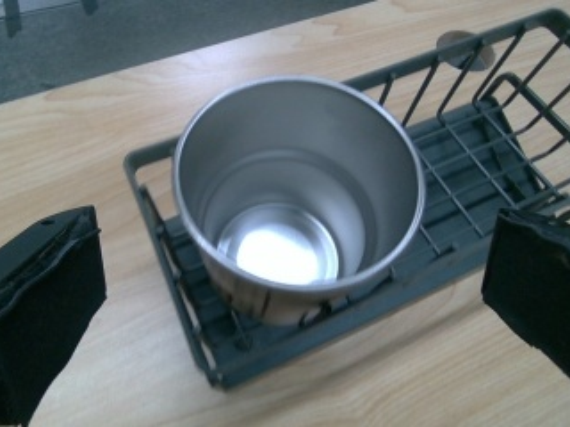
Question: The spot at pixel (x=196, y=394) or the spot at pixel (x=558, y=152): which one is farther away from the camera?
Answer: the spot at pixel (x=558, y=152)

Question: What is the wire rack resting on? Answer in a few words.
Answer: A light wooden surface

Question: Quick one: depth of the spot at pixel (x=565, y=57)? Measure in cm.
Answer: 34.6 cm

Question: Estimate the distance from the camera to the spot at pixel (x=373, y=157). Measure in cm.
Answer: 15.2 cm

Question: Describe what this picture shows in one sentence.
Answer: A shiny metal cup sits in a dark wire rack on a light wooden surface, with black gripper fingers at both sides of the view.

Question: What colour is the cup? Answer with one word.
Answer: Silver

Question: What is the distance between the camera and the shiny cylindrical steel cup @ (x=298, y=194)? Measure in cm.
Answer: 17.7 cm

